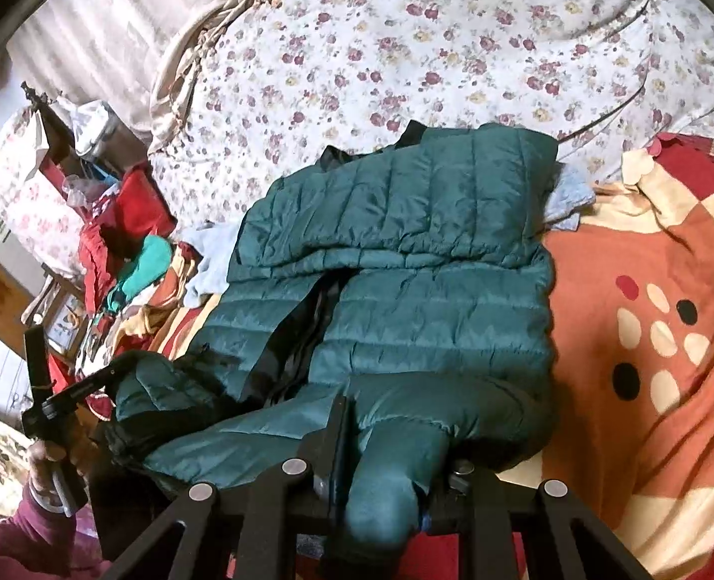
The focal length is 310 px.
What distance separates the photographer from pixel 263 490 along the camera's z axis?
62mm

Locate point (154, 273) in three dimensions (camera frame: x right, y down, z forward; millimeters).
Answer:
(-534, -59, 692)

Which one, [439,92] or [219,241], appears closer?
[439,92]

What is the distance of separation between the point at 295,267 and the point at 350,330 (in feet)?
0.48

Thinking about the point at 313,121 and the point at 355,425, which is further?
the point at 313,121

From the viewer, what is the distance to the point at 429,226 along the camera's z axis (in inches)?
11.32

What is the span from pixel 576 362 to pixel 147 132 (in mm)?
1379

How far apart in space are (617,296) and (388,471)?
27.0cm

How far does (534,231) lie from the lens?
0.26 m

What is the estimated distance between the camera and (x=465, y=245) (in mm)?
261

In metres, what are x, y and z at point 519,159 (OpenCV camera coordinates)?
(0.160, -0.138, 0.262)

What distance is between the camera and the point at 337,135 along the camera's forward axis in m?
0.50

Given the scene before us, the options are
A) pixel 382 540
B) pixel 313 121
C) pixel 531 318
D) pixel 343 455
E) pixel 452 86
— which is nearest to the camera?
pixel 382 540

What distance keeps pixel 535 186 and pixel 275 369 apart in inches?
12.44

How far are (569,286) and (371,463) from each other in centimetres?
25.8

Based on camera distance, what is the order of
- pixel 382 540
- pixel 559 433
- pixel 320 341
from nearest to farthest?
pixel 382 540 < pixel 559 433 < pixel 320 341

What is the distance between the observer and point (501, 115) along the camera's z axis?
36.3cm

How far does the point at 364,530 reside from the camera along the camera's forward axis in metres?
0.06

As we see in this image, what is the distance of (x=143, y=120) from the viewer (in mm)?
806

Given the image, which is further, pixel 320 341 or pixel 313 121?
pixel 313 121

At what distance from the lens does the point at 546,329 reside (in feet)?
0.66

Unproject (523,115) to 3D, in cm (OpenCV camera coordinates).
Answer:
(23.1, -25.9, 34.7)

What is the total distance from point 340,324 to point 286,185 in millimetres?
331
